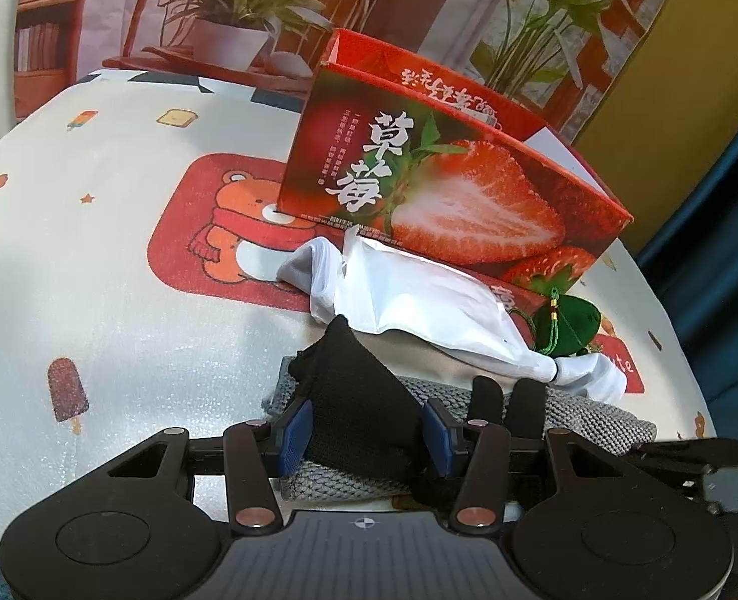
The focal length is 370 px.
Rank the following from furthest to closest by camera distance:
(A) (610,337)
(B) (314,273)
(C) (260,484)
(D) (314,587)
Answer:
(A) (610,337), (B) (314,273), (C) (260,484), (D) (314,587)

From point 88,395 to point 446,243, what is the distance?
27.8 cm

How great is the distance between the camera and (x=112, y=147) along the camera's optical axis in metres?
0.268

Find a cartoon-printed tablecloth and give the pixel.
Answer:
[97,231]

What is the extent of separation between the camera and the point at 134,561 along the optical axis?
3.9 cm

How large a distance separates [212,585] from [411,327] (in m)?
0.190

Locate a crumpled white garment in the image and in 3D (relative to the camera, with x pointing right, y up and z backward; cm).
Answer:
(421, 301), at (3.3, -0.1, -23.7)

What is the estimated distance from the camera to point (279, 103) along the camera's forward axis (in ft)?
1.451

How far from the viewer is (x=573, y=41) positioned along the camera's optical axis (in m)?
0.497

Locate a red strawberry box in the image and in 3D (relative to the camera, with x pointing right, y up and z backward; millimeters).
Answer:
[452, 200], at (64, 76, -275)

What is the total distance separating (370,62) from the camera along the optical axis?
375 mm

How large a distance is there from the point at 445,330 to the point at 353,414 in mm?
110

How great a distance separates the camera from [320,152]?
24.6 centimetres

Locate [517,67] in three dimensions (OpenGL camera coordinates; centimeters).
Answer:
(27.5, 43.5, -55.9)

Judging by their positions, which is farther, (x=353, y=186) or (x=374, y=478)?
(x=353, y=186)

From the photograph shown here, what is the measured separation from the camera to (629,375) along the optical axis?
1.098 feet

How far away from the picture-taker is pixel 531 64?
54.8 cm

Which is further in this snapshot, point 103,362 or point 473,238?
point 473,238

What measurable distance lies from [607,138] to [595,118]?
0.050m

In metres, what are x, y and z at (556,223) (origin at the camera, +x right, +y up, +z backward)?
(0.160, 0.066, -0.287)
